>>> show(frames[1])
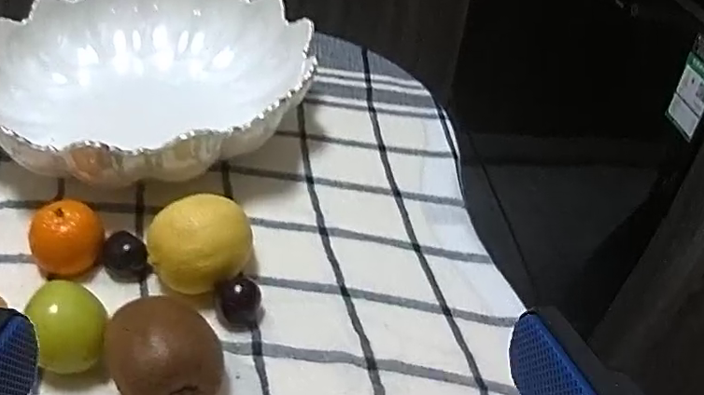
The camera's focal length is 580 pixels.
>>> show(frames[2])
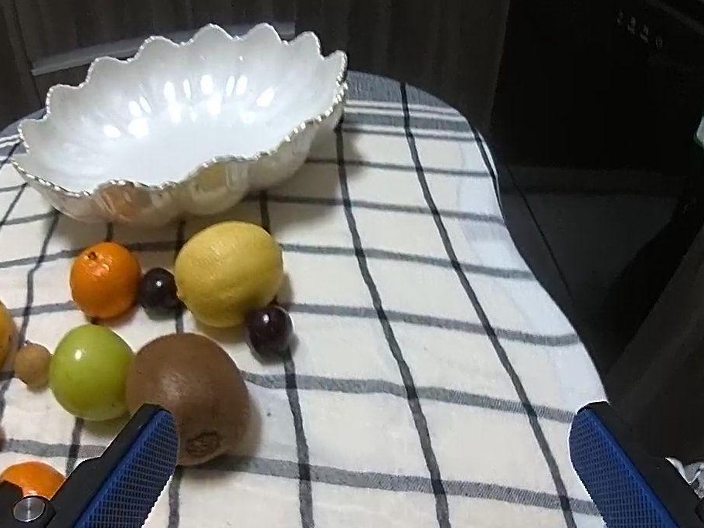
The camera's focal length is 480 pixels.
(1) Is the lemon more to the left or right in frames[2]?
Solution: Left.
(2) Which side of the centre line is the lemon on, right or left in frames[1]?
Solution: Left.
